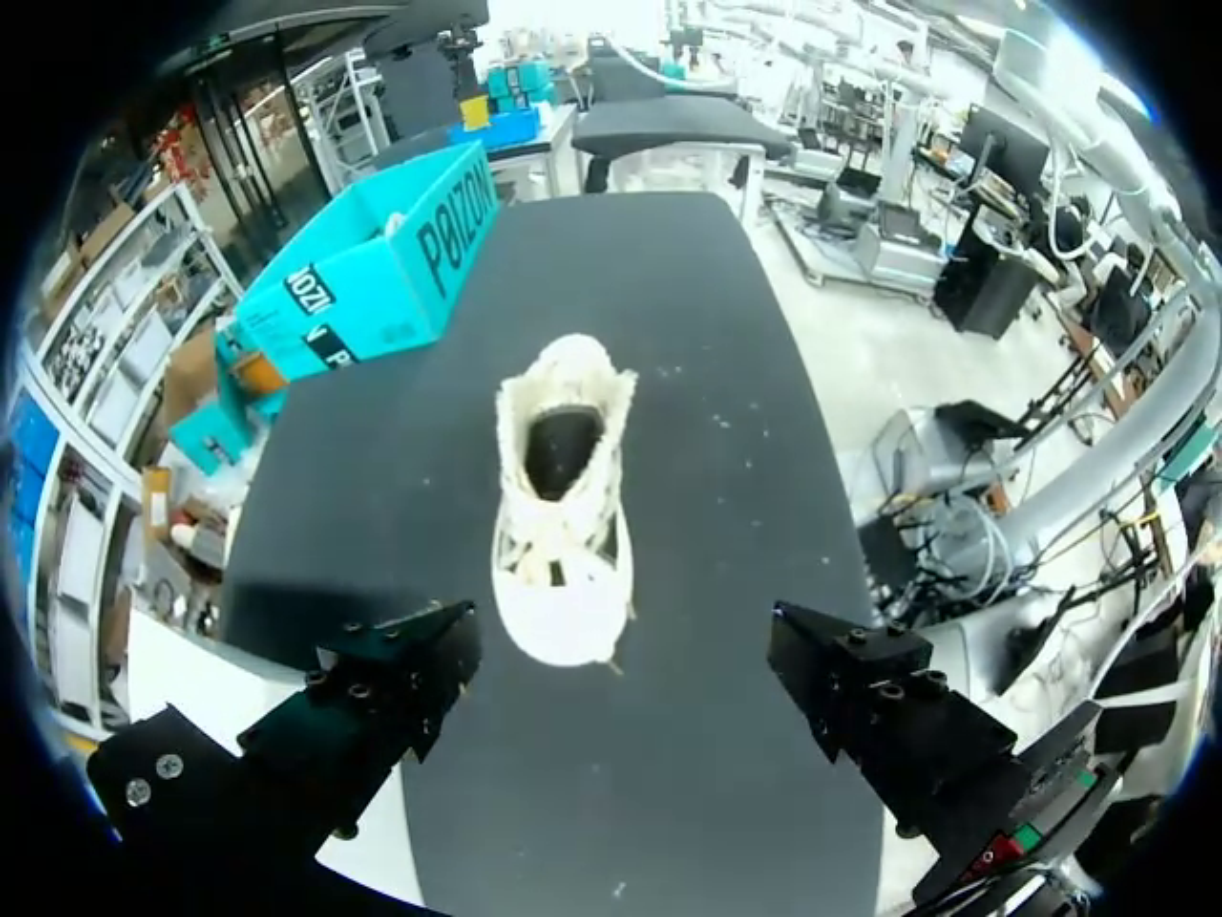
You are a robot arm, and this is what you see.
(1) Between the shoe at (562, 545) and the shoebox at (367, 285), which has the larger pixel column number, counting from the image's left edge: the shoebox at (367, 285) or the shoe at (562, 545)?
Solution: The shoe.
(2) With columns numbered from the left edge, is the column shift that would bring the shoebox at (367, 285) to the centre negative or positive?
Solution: Positive.
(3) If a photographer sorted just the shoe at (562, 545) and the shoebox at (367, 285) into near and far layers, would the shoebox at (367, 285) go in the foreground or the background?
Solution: The background.
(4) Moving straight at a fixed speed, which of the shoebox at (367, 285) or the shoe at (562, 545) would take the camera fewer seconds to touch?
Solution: The shoe.
